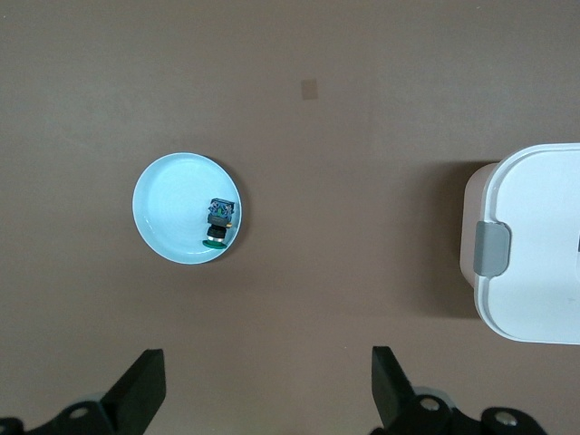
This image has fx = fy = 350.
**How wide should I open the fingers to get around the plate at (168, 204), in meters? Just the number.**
0.19

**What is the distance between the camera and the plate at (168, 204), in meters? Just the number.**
0.59

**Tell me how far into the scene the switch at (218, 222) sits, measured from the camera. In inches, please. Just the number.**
22

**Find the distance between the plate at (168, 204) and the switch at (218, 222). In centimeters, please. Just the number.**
10

